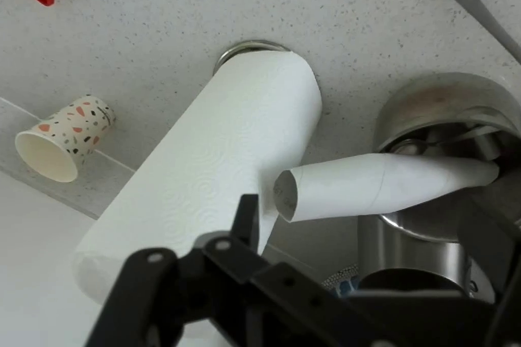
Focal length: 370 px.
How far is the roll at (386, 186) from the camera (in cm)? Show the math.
Real size ≈ 5.5 cm
Edges: (382, 153), (390, 211)
Size in the image = √((390 − 382)² + (211 − 153)²) = 59 px
Depth = focal length × real size / size in the image = 370 × 5.5 / 59 = 34.5 cm
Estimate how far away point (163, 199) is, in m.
0.264
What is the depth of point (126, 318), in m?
0.084
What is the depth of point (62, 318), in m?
0.481
